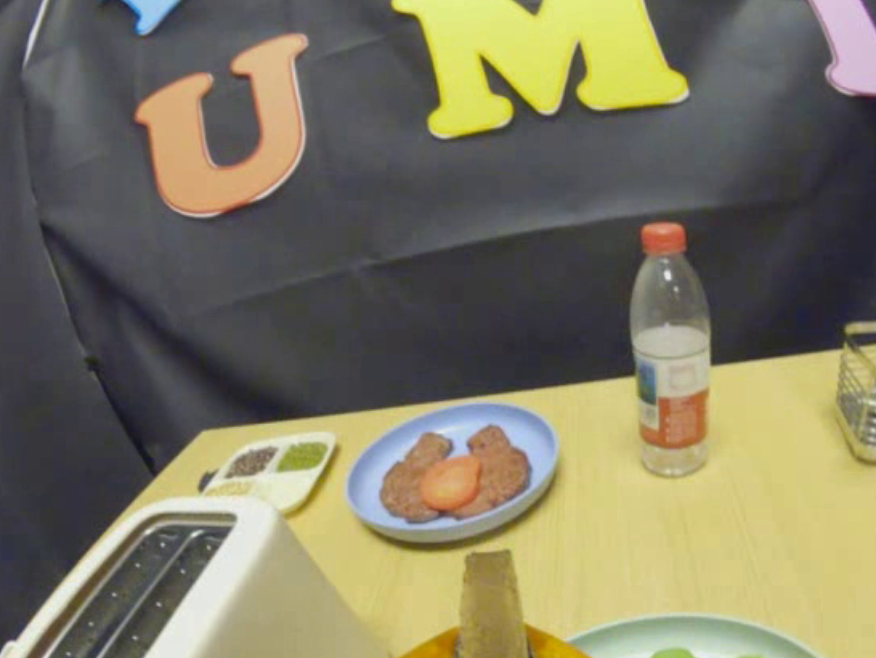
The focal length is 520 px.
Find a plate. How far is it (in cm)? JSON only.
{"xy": [458, 419], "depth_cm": 57.1}
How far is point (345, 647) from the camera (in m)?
0.241
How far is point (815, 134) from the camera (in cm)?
53.8
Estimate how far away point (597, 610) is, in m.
0.320
